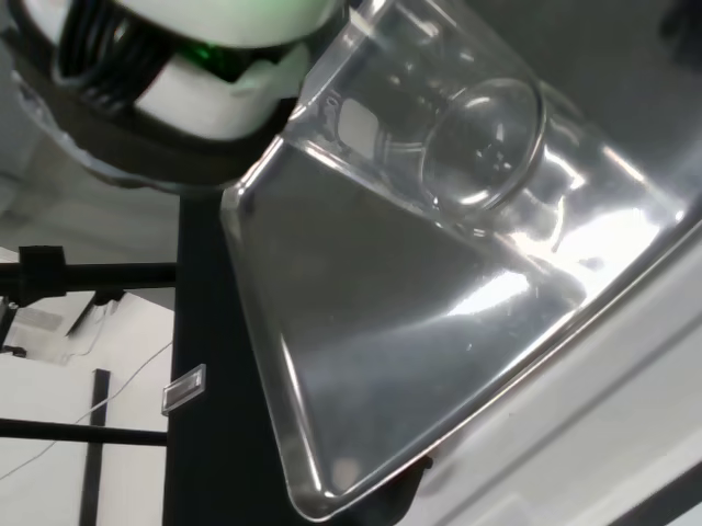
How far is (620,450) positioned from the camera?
14.8 centimetres

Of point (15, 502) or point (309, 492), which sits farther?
point (15, 502)

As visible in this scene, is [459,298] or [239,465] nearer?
[459,298]

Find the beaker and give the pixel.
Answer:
(482, 144)

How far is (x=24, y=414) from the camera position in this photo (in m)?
2.122

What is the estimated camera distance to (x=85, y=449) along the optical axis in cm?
224.3

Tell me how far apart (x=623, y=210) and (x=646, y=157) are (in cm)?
1.4

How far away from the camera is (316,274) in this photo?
232mm

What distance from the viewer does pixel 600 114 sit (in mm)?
170

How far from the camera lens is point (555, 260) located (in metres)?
0.167

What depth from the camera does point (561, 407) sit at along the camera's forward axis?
15.9 cm

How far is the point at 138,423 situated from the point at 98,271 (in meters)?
1.740

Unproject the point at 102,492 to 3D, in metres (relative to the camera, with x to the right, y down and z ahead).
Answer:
(-0.824, 0.751, 2.216)

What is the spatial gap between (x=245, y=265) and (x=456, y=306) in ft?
0.354

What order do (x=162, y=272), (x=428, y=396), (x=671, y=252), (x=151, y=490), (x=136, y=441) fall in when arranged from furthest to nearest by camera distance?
(x=151, y=490), (x=136, y=441), (x=162, y=272), (x=428, y=396), (x=671, y=252)

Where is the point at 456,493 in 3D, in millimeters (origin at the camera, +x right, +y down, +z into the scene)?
(26, 59, 173)

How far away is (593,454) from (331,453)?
7.6 cm

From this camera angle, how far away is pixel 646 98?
16.2 centimetres
